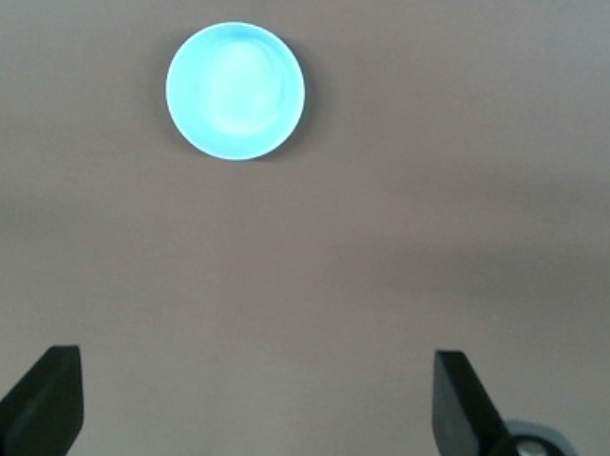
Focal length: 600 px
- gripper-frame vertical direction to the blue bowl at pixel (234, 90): up
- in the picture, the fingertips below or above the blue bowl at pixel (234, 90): below
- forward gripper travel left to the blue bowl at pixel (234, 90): 15.9 inches
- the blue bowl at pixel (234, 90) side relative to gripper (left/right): left
